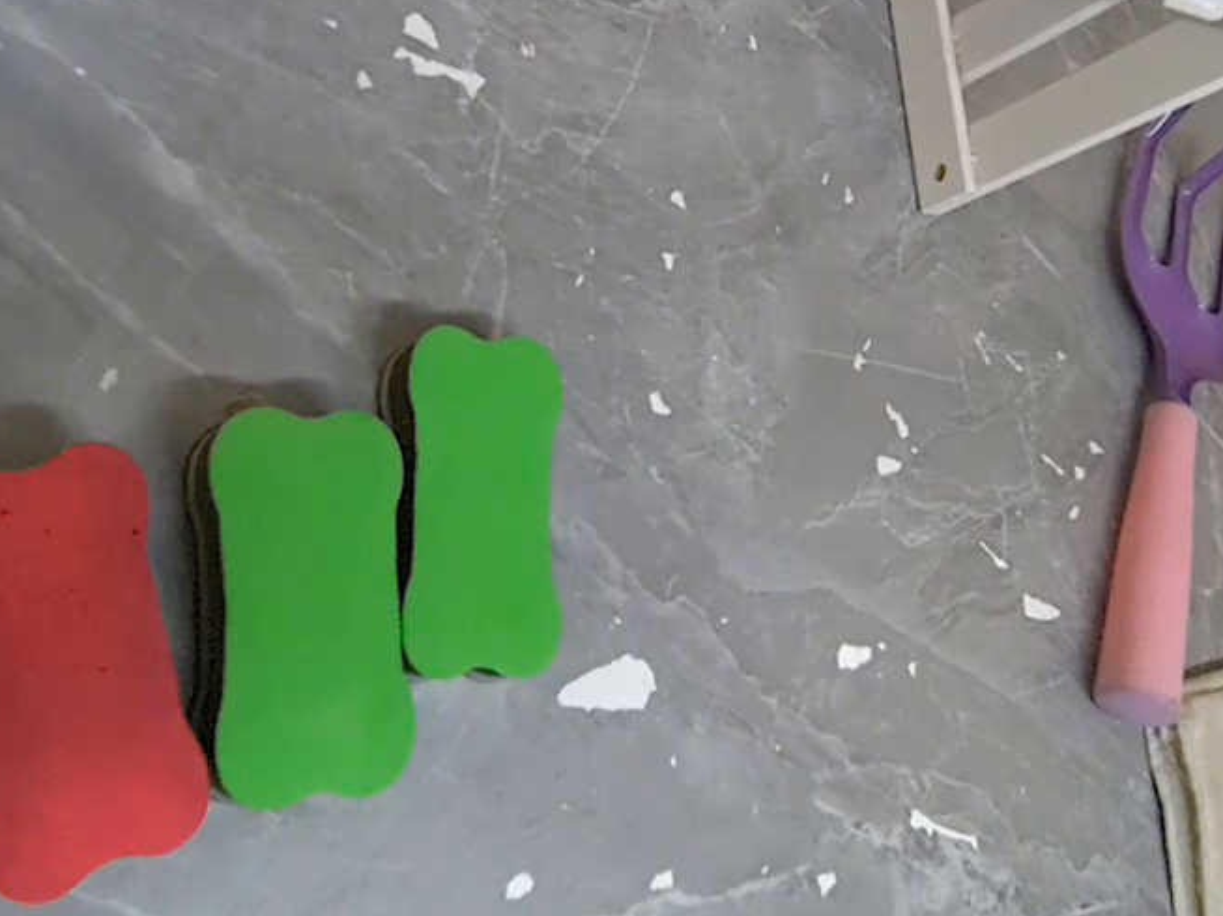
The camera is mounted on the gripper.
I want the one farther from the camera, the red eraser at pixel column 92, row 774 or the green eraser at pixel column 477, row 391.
the green eraser
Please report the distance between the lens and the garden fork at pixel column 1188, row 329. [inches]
17.9 inches
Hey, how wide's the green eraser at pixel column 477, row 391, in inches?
1.2 inches
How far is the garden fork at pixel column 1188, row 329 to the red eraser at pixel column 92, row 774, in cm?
37.9 centimeters
